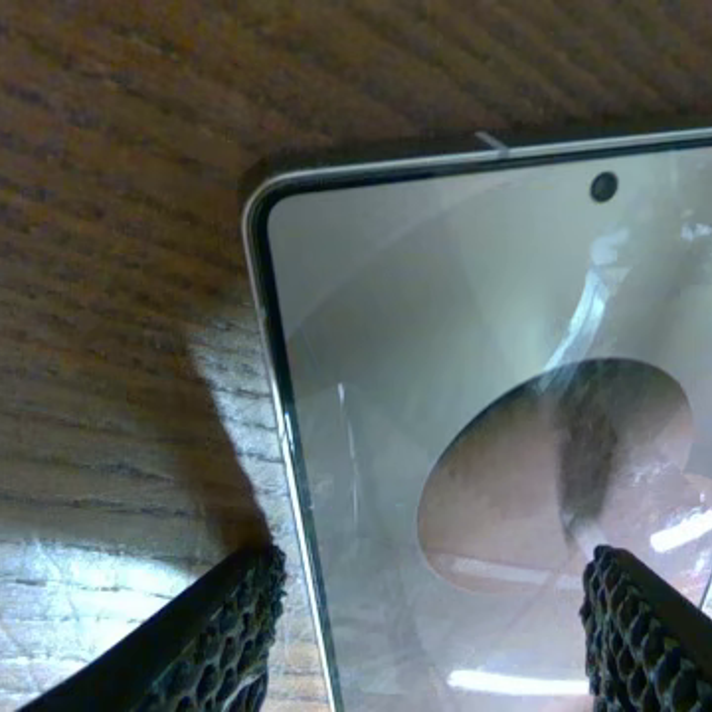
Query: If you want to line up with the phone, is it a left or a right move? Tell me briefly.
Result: Hmm, right.
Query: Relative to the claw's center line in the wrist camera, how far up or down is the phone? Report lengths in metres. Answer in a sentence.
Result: That's 0.045 metres up, gripper frame.
